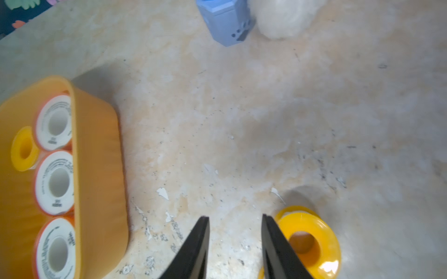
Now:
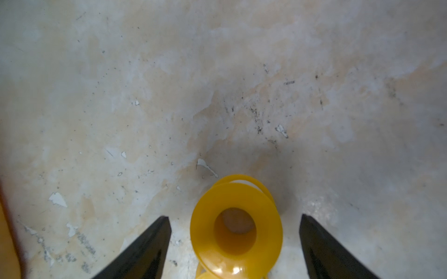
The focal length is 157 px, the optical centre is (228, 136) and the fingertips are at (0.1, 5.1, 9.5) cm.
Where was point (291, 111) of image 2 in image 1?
[350, 168]
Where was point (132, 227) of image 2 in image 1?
[214, 226]
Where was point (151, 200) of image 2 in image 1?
[231, 210]
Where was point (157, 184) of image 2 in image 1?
[238, 199]
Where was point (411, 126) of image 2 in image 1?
out of view
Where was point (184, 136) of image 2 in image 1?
[264, 168]
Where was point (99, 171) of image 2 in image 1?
[196, 179]
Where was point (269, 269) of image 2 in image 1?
out of view
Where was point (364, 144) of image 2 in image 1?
[410, 206]
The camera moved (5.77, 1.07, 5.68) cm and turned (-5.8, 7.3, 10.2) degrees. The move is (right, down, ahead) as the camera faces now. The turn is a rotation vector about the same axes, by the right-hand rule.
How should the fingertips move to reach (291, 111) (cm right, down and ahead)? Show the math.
Same point in image 1: (350, 168)
Lens distortion: small
Without the rotation = (350, 168) rotated by (5.8, -7.3, -10.2) degrees = (322, 132)
Parallax in x = 322 - 291 = 31 px
Pixels from centre = 322 - 228 = 94 px
Depth = (focal length * move right - pixels from centre * move ahead) / parallax = (157 * 5.77 - 94 * 5.68) / 31 = (905.89 - 533.92) / 31 = 371.97 / 31 = 12.0 cm
Right of the camera = (x - centre x) * depth / focal length = (291 - 228) * 12.0 / 157 = 4.8 cm
Down from the camera = (y - centre y) * depth / focal length = (111 - 136) * 12.0 / 157 = -1.9 cm
From the fingertips = (right, down, depth) - fingertips = (4.8, -1.9, 12.0) - (0.1, 5.1, 9.5) = (4.7, -7.0, 2.5) cm
Would the fingertips close on that exact spot? no
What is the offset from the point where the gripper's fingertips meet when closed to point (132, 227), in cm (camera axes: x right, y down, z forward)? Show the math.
Same point in image 1: (214, 226)
Lens distortion: small
Without the rotation = (214, 226) rotated by (5.8, -7.3, -10.2) degrees = (209, 210)
Parallax in x = 209 - 132 = 77 px
Pixels from centre = 209 - 228 = -19 px
Depth = (focal length * move right - pixels from centre * move ahead) / parallax = (157 * 5.77 - (-19) * 5.68) / 77 = (905.89 - (-107.92)) / 77 = 1013.81 / 77 = 13.2 cm
Right of the camera ≈ -8.2 cm
Down from the camera ≈ 7.2 cm
From the fingertips = (right, down, depth) - fingertips = (-8.2, 7.2, 13.2) - (0.1, 5.1, 9.5) = (-8.3, 2.1, 3.7) cm
Would the fingertips close on that exact spot? no
